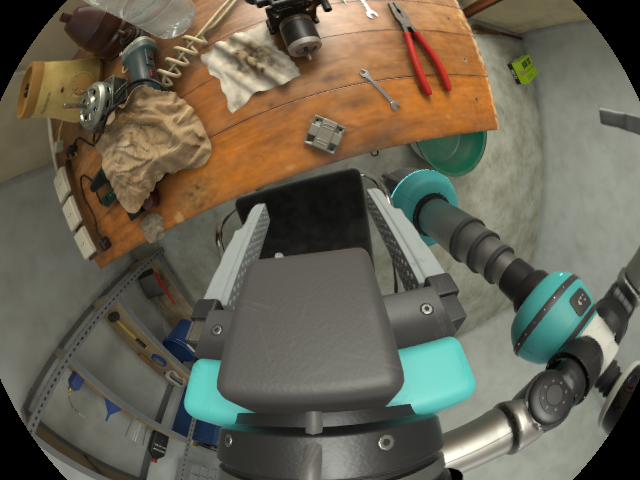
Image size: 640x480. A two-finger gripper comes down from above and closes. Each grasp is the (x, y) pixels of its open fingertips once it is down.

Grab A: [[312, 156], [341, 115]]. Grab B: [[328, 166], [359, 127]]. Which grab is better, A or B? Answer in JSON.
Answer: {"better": "A", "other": "slips"}

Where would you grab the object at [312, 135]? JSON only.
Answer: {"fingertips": [[302, 126], [345, 143]]}

